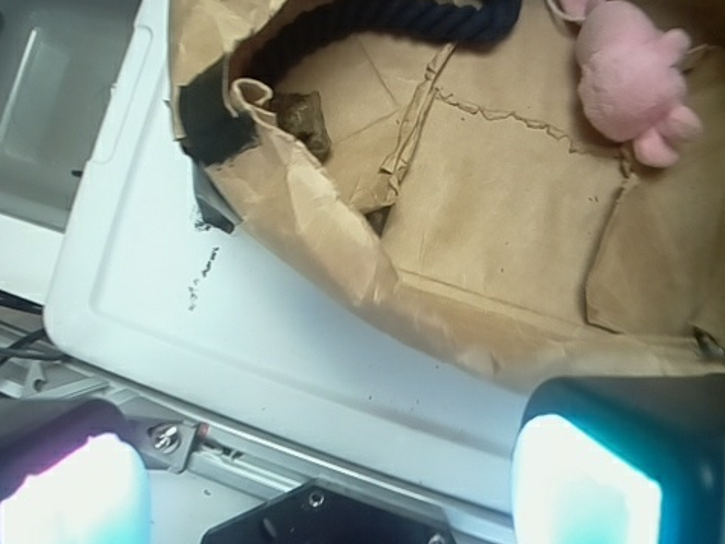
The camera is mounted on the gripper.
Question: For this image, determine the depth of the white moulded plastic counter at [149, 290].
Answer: 10.4 in

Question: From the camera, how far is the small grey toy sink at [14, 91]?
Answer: 12.4 in

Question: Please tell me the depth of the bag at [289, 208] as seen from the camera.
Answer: 5.4 in

